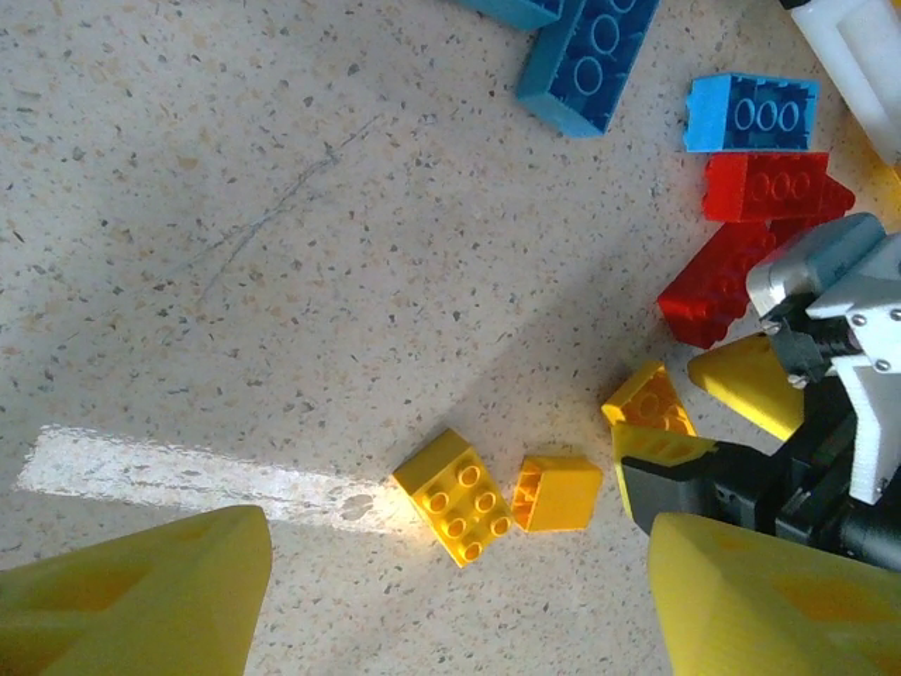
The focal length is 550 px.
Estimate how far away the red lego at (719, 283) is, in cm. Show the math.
Real size ~ 6.7 cm
Endpoints: (674, 335), (768, 230)
Size in the image = sqrt((768 - 674)**2 + (335 - 230)**2) = 141 px
Depth = focal length * real size / size in the image = 550 * 6.7 / 141 = 26.1 cm
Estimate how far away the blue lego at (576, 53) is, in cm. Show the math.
Real size ~ 3.7 cm
Endpoints: (538, 38), (628, 74)
Size in the image = sqrt((628 - 538)**2 + (74 - 38)**2) = 97 px
Depth = focal length * real size / size in the image = 550 * 3.7 / 97 = 21.0 cm
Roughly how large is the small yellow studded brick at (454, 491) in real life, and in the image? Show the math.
Real size ~ 5.0 cm
Endpoints: (422, 449), (491, 541)
Size in the image = sqrt((491 - 422)**2 + (541 - 449)**2) = 115 px
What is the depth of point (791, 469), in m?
0.185
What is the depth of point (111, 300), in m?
0.166
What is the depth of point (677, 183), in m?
0.262
